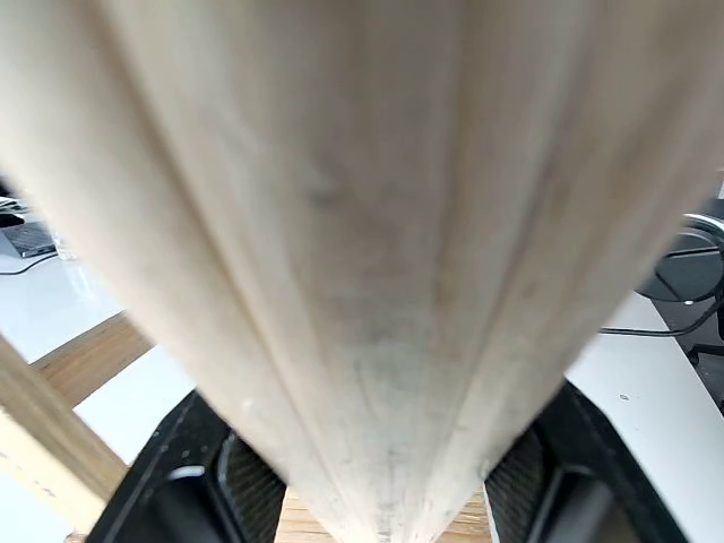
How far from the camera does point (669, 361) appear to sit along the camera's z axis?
0.366 m

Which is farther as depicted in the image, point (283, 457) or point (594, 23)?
point (283, 457)

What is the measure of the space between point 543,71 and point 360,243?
0.022 meters

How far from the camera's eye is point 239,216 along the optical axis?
3.5 cm

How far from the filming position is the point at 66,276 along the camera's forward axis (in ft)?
1.971

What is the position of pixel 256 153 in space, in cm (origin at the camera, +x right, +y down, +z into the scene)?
(-1.1, -1.3, 3.2)

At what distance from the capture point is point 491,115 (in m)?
0.031

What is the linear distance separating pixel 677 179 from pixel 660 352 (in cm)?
45.1

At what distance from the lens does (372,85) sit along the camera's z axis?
0.030m

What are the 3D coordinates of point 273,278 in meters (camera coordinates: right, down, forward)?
(-0.011, -0.002, 0.039)

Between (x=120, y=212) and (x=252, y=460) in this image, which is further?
(x=252, y=460)

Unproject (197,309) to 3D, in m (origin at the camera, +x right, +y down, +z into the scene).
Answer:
(-0.022, 0.002, 0.042)

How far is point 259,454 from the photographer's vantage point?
63 millimetres

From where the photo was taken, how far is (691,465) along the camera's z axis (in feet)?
0.829

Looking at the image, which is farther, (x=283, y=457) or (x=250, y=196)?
(x=283, y=457)

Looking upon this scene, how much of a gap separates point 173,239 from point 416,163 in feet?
0.088

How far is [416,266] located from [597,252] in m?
0.021

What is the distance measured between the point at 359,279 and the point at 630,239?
3.2 centimetres

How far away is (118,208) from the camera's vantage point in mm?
35

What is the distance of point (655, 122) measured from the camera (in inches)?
1.32

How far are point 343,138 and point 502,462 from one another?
6.3cm
